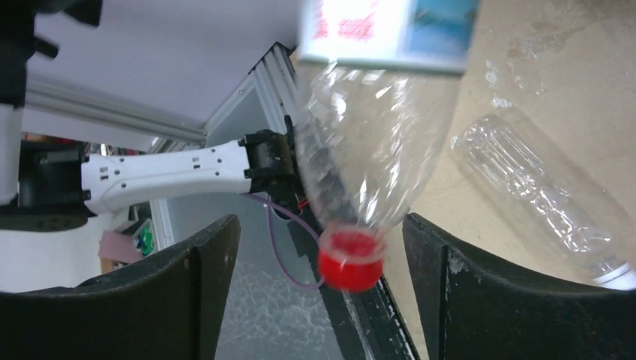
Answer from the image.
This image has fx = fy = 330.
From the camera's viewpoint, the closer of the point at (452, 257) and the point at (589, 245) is the point at (452, 257).
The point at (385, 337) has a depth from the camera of 18.0 in.
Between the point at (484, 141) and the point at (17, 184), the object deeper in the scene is the point at (484, 141).
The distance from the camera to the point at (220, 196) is 28.6 in.
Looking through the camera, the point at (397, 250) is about 18.3 in away.
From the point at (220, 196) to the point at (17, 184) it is 16.2 in.
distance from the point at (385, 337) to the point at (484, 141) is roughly 11.8 in
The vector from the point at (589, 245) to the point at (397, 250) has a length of 8.7 in.
